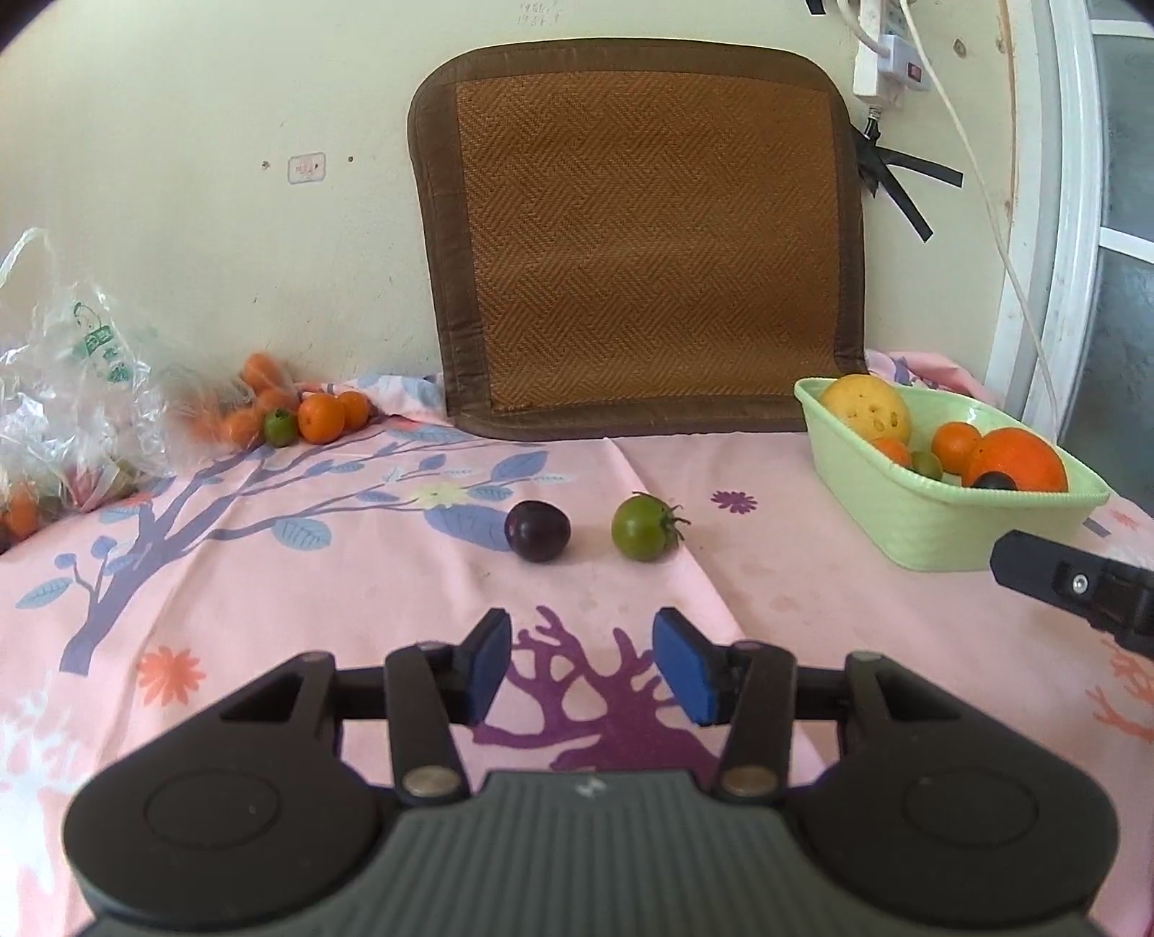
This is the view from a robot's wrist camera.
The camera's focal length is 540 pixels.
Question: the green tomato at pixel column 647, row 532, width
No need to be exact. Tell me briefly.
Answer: Somewhere near 30 mm.

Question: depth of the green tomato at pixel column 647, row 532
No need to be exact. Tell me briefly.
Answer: Approximately 222 mm.

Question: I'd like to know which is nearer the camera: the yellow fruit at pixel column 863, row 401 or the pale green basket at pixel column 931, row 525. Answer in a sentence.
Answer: The pale green basket is nearer.

